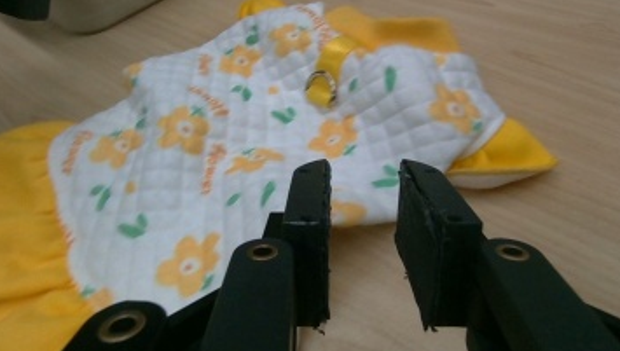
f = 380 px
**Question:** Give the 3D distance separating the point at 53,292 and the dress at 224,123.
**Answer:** About 0.110 m apart.

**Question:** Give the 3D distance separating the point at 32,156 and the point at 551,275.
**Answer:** About 0.248 m apart.

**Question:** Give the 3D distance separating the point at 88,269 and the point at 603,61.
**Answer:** About 0.313 m apart.

